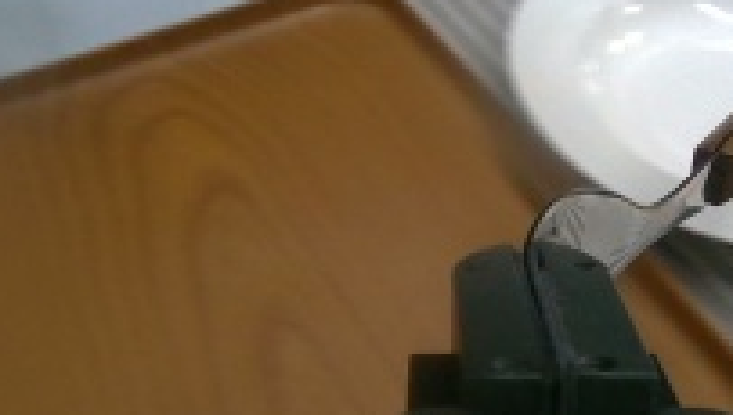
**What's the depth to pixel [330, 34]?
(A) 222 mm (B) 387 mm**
(B) 387 mm

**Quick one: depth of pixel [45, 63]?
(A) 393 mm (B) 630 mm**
(A) 393 mm

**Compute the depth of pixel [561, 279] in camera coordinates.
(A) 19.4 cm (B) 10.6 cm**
(B) 10.6 cm

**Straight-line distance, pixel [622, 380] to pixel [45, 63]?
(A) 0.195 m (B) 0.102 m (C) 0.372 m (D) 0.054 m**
(C) 0.372 m

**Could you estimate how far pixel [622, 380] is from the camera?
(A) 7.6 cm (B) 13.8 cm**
(A) 7.6 cm

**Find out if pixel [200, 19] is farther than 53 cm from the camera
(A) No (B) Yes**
(A) No

